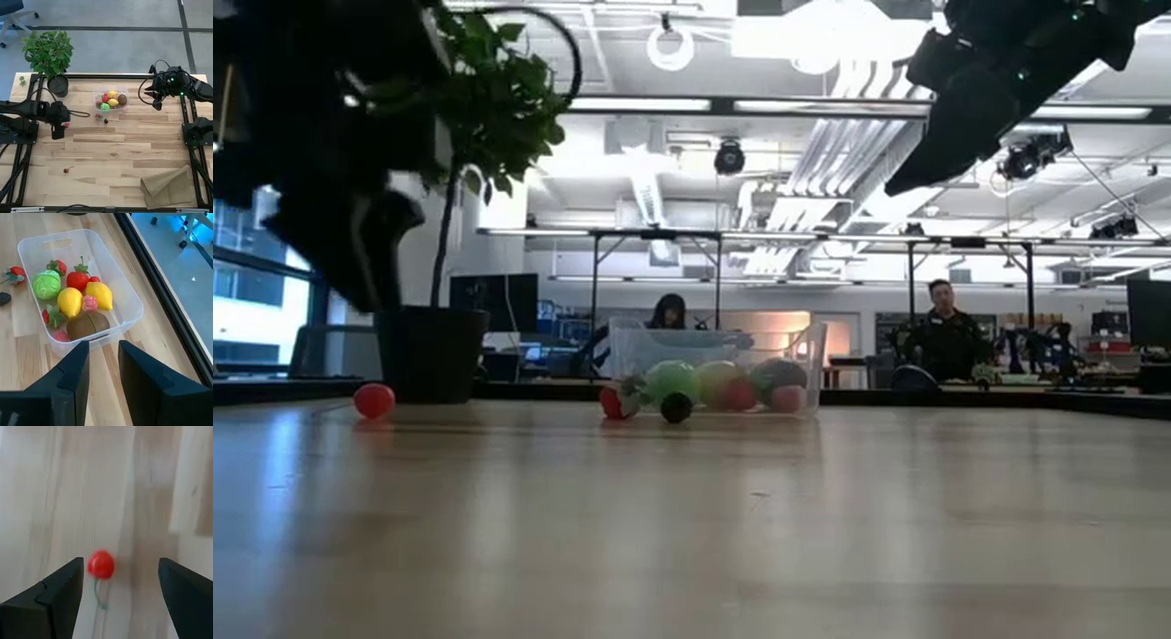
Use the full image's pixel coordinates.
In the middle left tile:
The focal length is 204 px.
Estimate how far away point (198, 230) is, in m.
1.999
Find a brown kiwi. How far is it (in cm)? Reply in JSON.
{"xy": [87, 325], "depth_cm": 30.1}
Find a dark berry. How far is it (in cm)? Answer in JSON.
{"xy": [2, 298], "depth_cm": 33.6}
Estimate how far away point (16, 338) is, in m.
0.320
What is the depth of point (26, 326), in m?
0.333
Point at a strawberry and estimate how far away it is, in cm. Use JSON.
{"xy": [13, 275], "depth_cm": 35.2}
